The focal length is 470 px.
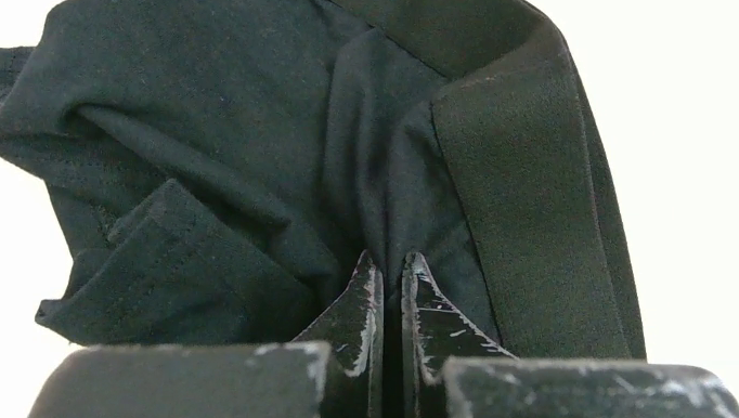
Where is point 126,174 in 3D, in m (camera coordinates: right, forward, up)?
(-0.071, 0.141, 0.010)

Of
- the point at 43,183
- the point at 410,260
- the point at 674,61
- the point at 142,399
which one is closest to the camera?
the point at 142,399

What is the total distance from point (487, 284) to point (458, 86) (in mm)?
63

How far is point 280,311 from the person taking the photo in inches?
5.40

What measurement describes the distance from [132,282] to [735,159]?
0.250m

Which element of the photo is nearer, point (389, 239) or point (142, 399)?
point (142, 399)

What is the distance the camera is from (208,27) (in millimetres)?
149

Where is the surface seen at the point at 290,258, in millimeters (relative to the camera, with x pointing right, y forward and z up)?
(-23, 142, -15)

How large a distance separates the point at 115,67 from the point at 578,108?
135 mm

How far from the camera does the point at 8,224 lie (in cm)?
14.6

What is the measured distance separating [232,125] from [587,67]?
0.548 ft

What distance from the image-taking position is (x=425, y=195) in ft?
0.473

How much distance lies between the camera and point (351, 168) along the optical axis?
153mm

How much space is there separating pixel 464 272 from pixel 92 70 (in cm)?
12.2

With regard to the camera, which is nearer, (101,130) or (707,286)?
(101,130)

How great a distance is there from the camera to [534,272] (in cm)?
14.2

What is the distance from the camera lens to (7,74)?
0.154 metres

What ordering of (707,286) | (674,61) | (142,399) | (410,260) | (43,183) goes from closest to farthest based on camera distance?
(142,399) → (410,260) → (43,183) → (707,286) → (674,61)

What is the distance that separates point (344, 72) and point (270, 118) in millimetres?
31

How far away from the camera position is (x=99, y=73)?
0.437 ft

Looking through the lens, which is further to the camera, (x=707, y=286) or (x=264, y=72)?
(x=707, y=286)

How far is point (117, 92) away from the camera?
0.439 feet

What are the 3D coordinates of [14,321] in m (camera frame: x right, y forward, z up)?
(-0.099, 0.135, -0.031)
